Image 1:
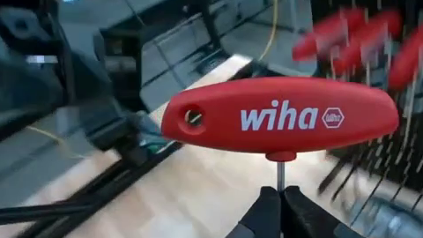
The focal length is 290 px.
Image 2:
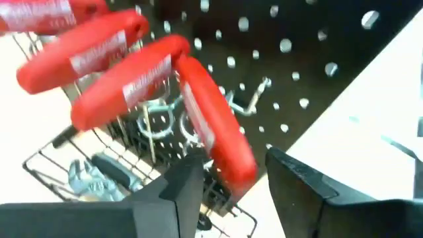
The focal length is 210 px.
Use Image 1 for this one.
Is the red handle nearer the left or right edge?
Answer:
Right.
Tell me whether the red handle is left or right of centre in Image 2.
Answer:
Left.
